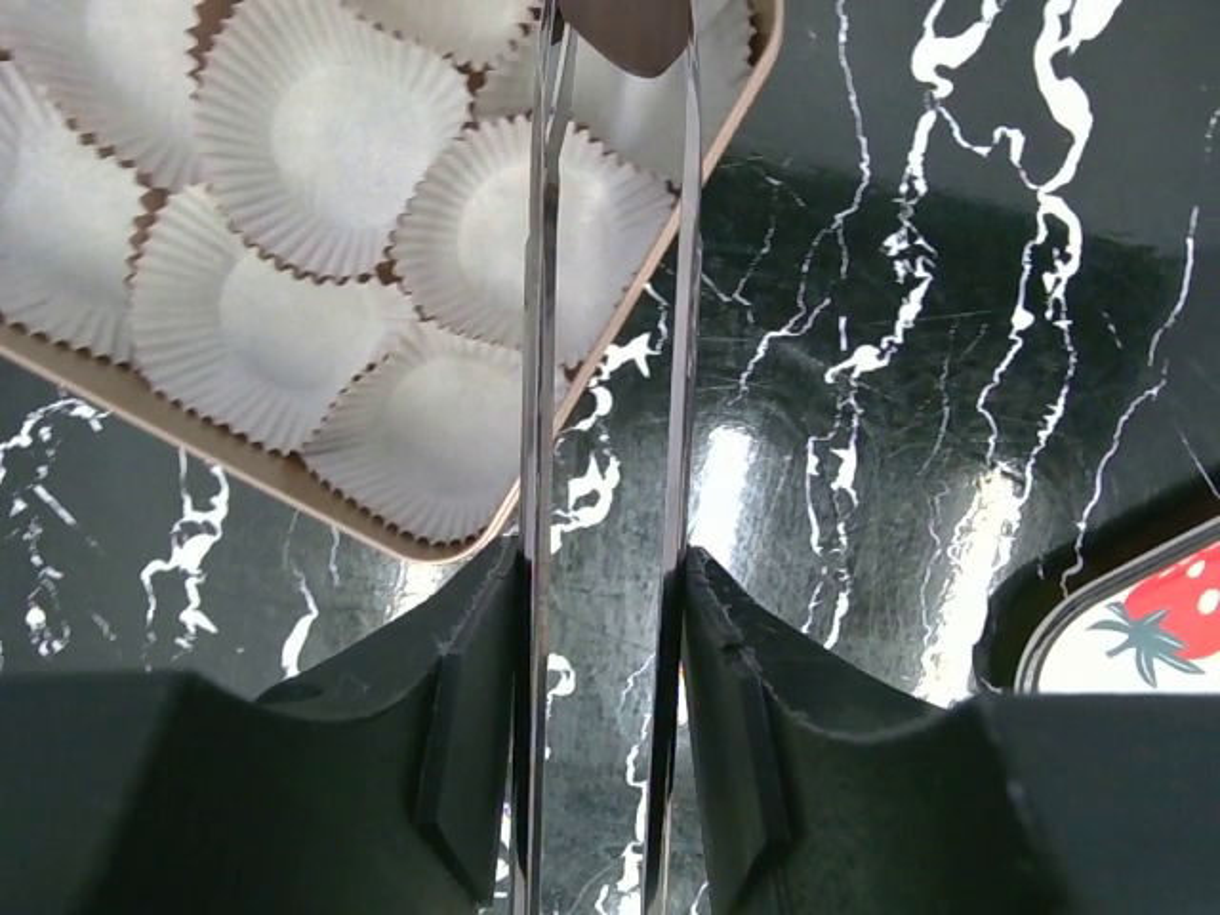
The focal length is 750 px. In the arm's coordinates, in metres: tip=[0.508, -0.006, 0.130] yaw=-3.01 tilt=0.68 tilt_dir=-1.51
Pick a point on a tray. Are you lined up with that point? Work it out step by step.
Tray: at (117, 389)
Where the gripper would land if lowered vertically: (588, 457)
Error right in the image: about -0.131 m
Error up in the image: about 0.027 m
Image right, in the arm's axes = (cos(yaw), sin(yaw)) = (cos(-3.01), sin(-3.01)) = (-0.991, -0.131)
Image up, in the arm's axes = (-sin(yaw), cos(yaw)) = (0.131, -0.991)
Move = error right * image right + error up * image up = -0.131 * (-0.991, -0.131) + 0.027 * (0.131, -0.991) = (0.133, -0.010) m
Target = tip + move = (0.508, -0.006) + (0.133, -0.010) = (0.641, -0.016) m
Length of the move = sqrt(0.133^2 + (-0.010)^2) = 0.133 m
Lined up (within 0.02 m)? 0.133 >= 0.02, so no
